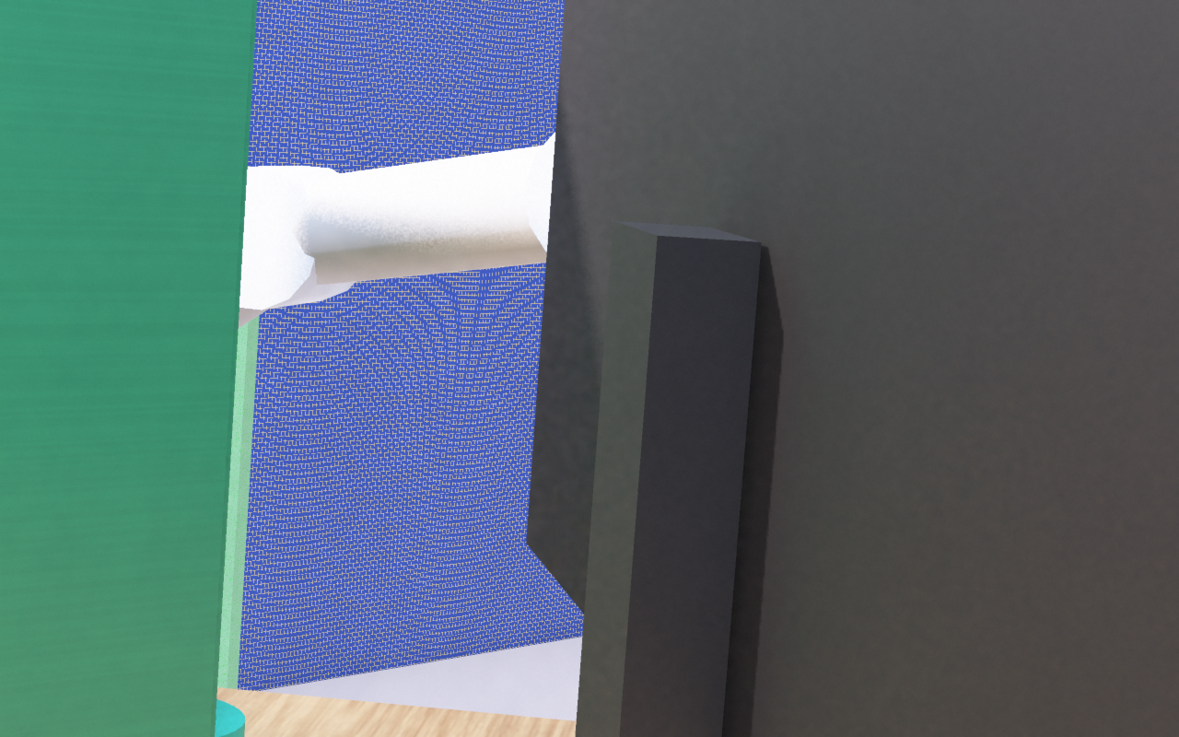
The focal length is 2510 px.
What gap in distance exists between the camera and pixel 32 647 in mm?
907

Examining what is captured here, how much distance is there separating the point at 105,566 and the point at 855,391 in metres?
0.477

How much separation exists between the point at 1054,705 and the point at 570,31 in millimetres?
509

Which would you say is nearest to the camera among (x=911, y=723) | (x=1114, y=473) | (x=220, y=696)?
(x=1114, y=473)

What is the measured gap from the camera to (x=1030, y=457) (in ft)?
1.353

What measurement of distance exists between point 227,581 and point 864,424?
296.2 cm

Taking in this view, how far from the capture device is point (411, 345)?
189.47 inches

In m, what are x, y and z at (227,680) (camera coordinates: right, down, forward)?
(-0.493, 0.425, 3.421)

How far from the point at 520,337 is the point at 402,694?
0.786m

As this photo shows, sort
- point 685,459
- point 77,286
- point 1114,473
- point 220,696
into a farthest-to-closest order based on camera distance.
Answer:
point 220,696
point 77,286
point 685,459
point 1114,473

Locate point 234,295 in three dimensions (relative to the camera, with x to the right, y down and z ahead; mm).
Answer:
(-134, -28, 947)

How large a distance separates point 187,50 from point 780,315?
0.409 m

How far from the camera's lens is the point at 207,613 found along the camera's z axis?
3.142 feet

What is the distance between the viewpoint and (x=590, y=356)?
801 millimetres

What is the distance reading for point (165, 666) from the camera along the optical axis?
94.8 cm

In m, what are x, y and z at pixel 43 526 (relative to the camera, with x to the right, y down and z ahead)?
(-0.197, 0.057, 0.903)

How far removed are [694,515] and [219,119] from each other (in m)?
0.397

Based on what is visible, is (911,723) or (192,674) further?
(192,674)

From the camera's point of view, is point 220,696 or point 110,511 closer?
point 110,511

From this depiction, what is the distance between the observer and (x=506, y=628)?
201.45 inches

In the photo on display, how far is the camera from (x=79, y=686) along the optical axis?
3.027ft

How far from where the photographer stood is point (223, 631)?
341.0 cm
